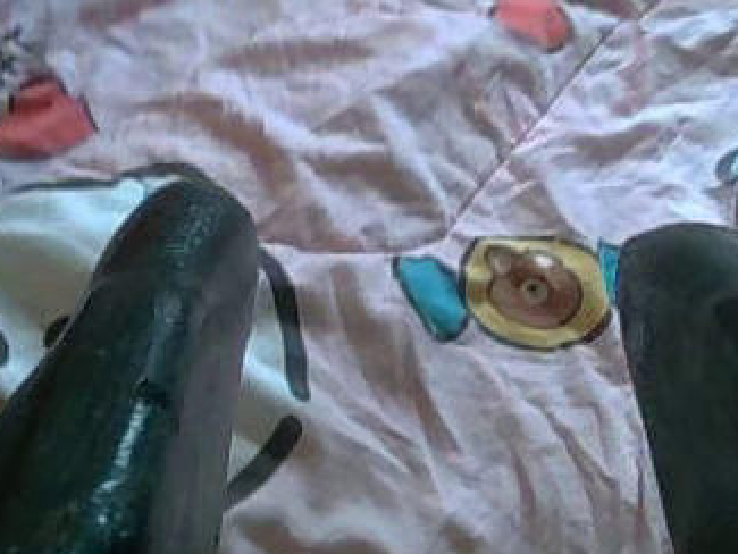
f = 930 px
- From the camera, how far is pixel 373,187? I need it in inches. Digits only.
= 19.6
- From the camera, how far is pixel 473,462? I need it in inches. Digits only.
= 17.1
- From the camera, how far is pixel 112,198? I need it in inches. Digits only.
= 17.9
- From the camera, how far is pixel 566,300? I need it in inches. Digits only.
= 19.1
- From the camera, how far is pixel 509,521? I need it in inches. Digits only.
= 16.6
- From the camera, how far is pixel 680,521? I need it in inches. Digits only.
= 3.5
